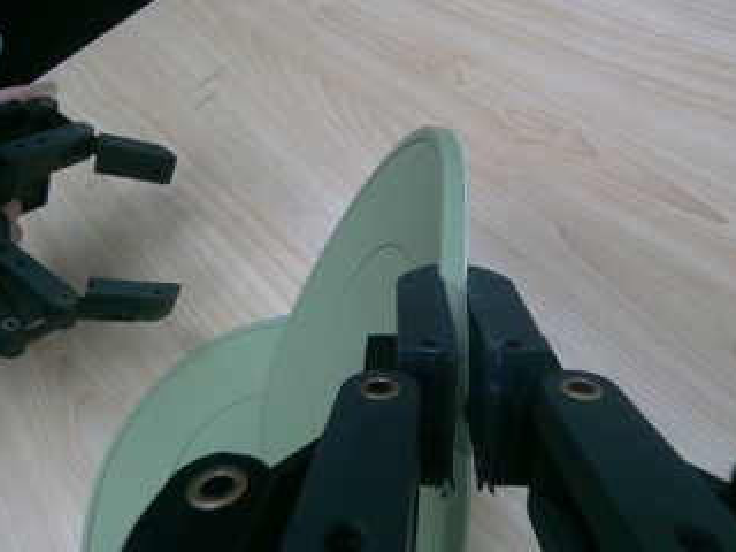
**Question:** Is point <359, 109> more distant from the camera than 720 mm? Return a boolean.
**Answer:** False

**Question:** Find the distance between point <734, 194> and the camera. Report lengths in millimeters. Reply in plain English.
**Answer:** The camera sees point <734, 194> at a depth of 228 mm.

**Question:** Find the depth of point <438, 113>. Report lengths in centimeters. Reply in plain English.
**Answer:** The camera is separated from point <438, 113> by 30.7 cm.

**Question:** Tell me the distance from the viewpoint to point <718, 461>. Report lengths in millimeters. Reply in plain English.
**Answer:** In camera coordinates, point <718, 461> has a depth of 179 mm.

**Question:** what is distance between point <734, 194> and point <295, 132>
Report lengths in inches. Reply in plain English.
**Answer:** The actual distance between point <734, 194> and point <295, 132> is close to 10.0 in.

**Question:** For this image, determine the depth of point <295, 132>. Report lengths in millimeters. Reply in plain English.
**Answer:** From the lens, point <295, 132> is about 332 mm away.

